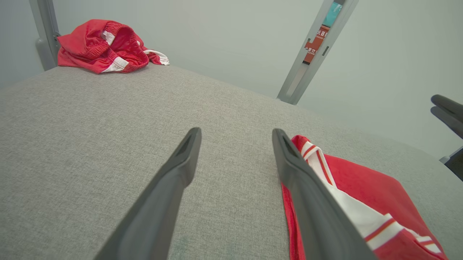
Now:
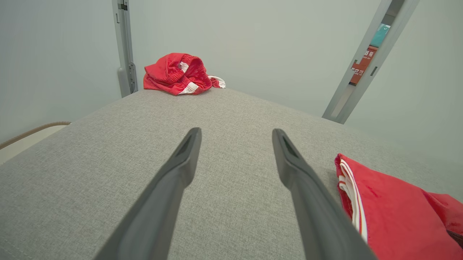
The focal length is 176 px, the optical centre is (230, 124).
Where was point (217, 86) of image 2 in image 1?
[157, 62]
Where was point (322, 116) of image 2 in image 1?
[277, 95]
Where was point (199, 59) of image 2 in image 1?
[129, 28]
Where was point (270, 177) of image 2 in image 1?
[206, 171]
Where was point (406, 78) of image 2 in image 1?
[353, 59]
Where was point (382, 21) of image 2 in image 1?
[333, 1]
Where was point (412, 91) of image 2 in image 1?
[358, 72]
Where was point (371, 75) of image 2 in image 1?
[323, 54]
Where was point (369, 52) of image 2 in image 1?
[322, 32]
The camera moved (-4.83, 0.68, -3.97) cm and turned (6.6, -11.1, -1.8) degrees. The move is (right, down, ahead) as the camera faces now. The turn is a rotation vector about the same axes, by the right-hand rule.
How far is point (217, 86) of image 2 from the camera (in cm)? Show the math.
Match in image 1: (157, 62)
Lens distortion: small
Without the rotation = (157, 62) rotated by (-6.6, 11.1, 1.8) degrees = (198, 85)
Disparity in x = 198 − 217 = -19 px
Pixels from centre = 198 − 230 = -32 px
Depth = (focal length × move right − pixels from centre × move ahead) ÷ disparity = (176 × (-4.83) − (-32) × (-3.97)) ÷ (-19) = (-850.08 − 127.04) ÷ (-19) = -977.12 ÷ (-19) = 51.4 cm
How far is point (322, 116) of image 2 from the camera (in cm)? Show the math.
Match in image 1: (277, 95)
Lens distortion: small
Without the rotation = (277, 95) rotated by (-6.6, 11.1, 1.8) degrees = (316, 116)
Disparity in x = 316 − 322 = -6 px, too small to triangulate
Depth ≈ 76.5 cm
